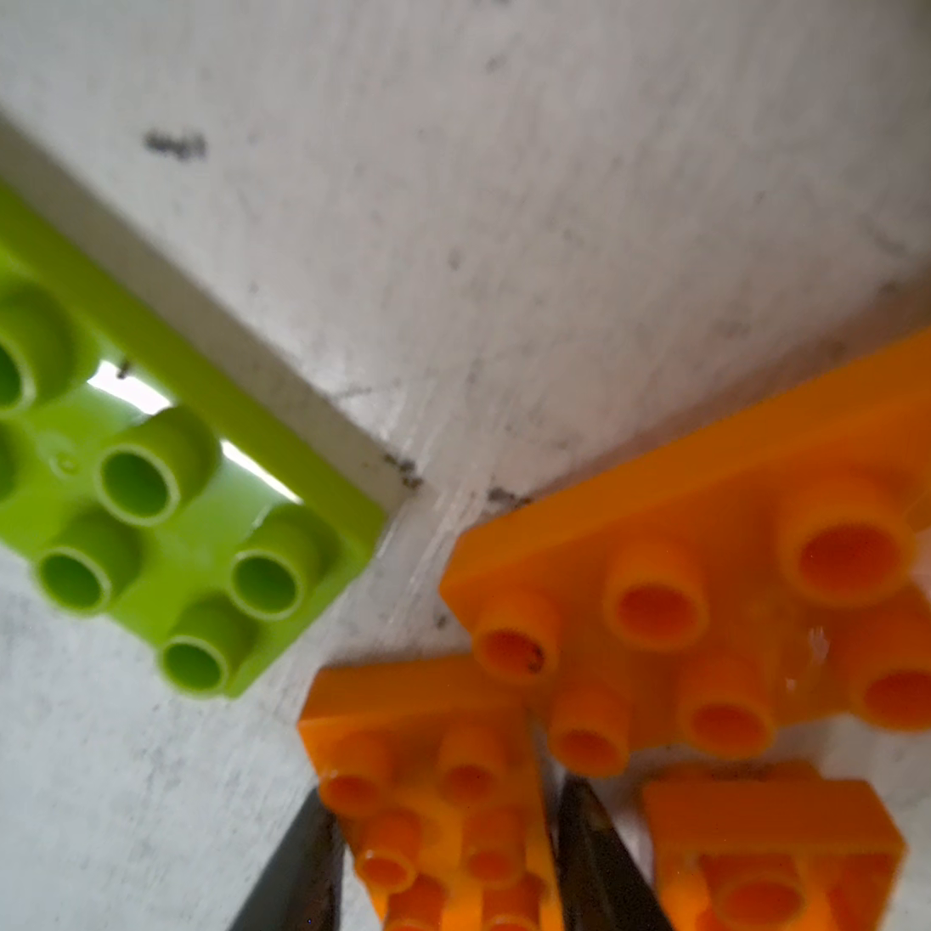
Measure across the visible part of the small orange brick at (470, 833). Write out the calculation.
Real span ≈ 2.9 cm
Endpoints: (352, 851), (546, 822)
Apparent span = √((546 − 352)² + (851 − 822)²) = 196 px
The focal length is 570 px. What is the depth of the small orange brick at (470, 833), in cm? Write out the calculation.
Depth = focal length × real span / apparent span = 570 × 2.9 / 196 = 8.4 cm
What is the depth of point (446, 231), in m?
0.061
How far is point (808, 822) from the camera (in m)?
0.078
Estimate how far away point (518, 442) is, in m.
0.071
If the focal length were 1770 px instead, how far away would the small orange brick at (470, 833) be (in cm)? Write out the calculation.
Depth = focal length × real span / apparent span = 1770 × 2.9 / 196 = 26.2 cm
